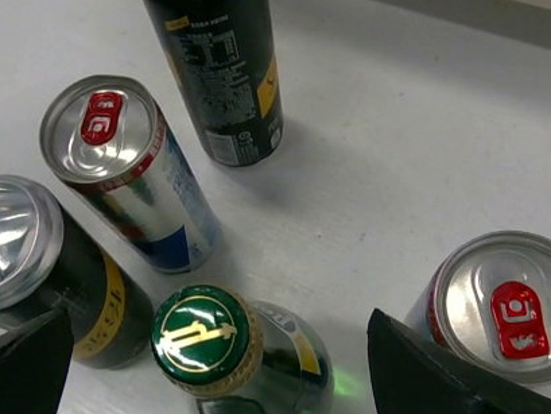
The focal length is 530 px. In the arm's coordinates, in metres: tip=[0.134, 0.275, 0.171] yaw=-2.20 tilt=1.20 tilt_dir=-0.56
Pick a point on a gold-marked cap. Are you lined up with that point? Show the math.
Gold-marked cap: pixel (205, 339)
Where the gripper would land if lowered straight down: (217, 327)
Offset right in the image: about 0.003 m
Offset up in the image: about -0.007 m
Image right, in the arm's axes = (cos(yaw), sin(yaw)) = (cos(-2.20), sin(-2.20)) = (-0.589, -0.808)
Image up, in the arm's axes = (-sin(yaw), cos(yaw)) = (0.808, -0.589)
Move = offset right * image right + offset up * image up = 0.003 * (-0.589, -0.808) + (-0.007) * (0.808, -0.589) = (-0.007, 0.002) m
New position = tip + move = (0.134, 0.275) + (-0.007, 0.002) = (0.127, 0.277) m
Length of the move = sqrt((-0.007)^2 + 0.002^2) = 0.007 m
Lined up (within 0.02 m)? 0.007 < 0.02, so yes
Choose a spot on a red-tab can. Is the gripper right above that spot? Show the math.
Red-tab can: pixel (511, 301)
Where the gripper would land if lowered straight down: (217, 327)
Offset right in the image: about 0.089 m
Offset up in the image: about 0.013 m
Image right, in the arm's axes = (cos(yaw), sin(yaw)) = (cos(-2.20), sin(-2.20)) = (-0.589, -0.808)
Image up, in the arm's axes = (-sin(yaw), cos(yaw)) = (0.808, -0.589)
Move = offset right * image right + offset up * image up = 0.089 * (-0.589, -0.808) + 0.013 * (0.808, -0.589) = (-0.042, -0.080) m
New position = tip + move = (0.134, 0.275) + (-0.042, -0.080) = (0.092, 0.195) m
Length of the move = sqrt((-0.042)^2 + (-0.080)^2) = 0.090 m
Lined up (within 0.02 m)? 0.090 >= 0.02, so no
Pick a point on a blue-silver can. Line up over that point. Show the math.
Blue-silver can: pixel (107, 139)
Where the gripper would land if lowered straight down: (217, 327)
Offset right in the image: about -0.053 m
Offset up in the image: about 0.085 m
Image right, in the arm's axes = (cos(yaw), sin(yaw)) = (cos(-2.20), sin(-2.20)) = (-0.589, -0.808)
Image up, in the arm's axes = (-sin(yaw), cos(yaw)) = (0.808, -0.589)
Move = offset right * image right + offset up * image up = -0.053 * (-0.589, -0.808) + 0.085 * (0.808, -0.589) = (0.100, -0.007) m
New position = tip + move = (0.134, 0.275) + (0.100, -0.007) = (0.234, 0.268) m
Length of the move = sqrt(0.100^2 + (-0.007)^2) = 0.100 m
Lined up before moving (within 0.02 m)? 0.100 >= 0.02, so no
